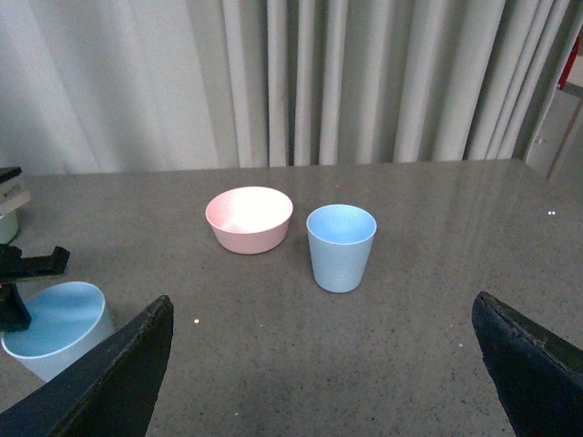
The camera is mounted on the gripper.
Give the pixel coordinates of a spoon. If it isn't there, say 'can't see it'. can't see it
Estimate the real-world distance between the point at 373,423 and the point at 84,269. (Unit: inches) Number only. 16
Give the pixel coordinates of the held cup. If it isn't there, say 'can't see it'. 55,328
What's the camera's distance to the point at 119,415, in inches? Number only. 3
